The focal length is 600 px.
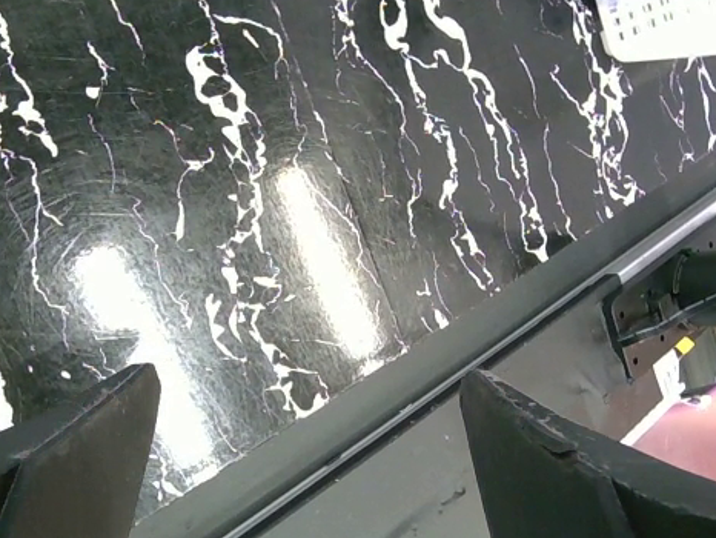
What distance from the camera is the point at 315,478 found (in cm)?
33.8

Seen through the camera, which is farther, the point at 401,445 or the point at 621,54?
the point at 621,54

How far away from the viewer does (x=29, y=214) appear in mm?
260

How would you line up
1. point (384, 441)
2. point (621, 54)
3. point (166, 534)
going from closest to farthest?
point (166, 534), point (384, 441), point (621, 54)

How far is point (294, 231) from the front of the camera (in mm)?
333

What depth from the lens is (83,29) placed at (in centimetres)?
27.7

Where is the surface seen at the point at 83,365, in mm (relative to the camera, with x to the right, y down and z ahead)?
(-128, 45, 268)

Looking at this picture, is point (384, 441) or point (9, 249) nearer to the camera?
point (9, 249)

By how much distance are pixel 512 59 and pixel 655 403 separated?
0.301 m

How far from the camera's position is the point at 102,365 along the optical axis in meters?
0.273

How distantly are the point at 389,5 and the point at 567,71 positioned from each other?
0.164 meters

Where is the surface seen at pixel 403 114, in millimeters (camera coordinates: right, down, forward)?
(27, -95, 379)

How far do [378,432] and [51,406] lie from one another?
189 millimetres

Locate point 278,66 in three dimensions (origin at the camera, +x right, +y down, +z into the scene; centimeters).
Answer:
(-4.4, -11.1, 33.3)

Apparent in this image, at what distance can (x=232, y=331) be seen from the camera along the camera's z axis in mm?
310

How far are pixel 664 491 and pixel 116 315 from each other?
255mm

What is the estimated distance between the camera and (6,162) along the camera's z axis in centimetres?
25.6

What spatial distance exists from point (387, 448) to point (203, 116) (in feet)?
0.712

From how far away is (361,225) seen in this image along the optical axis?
357mm

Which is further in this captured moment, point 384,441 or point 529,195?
point 529,195

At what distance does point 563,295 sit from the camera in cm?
46.6

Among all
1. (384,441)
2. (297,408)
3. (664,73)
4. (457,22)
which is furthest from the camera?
(664,73)

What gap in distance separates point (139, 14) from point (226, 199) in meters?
0.098
